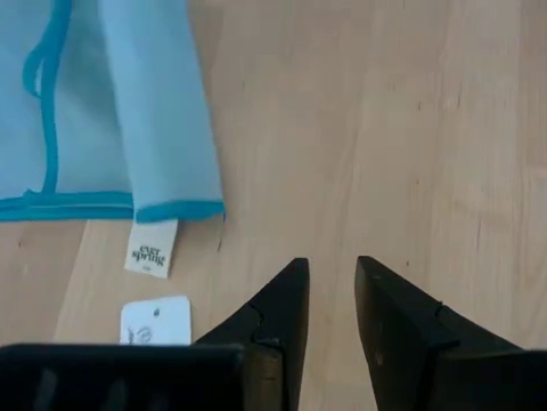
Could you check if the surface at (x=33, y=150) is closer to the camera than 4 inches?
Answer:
no
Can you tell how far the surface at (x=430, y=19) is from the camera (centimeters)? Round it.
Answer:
23 centimeters
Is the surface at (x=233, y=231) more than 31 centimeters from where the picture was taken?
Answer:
no
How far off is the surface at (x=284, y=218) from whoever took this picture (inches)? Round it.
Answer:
8 inches
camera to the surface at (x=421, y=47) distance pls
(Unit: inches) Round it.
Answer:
9 inches
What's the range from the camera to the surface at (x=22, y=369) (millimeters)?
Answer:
36 millimeters
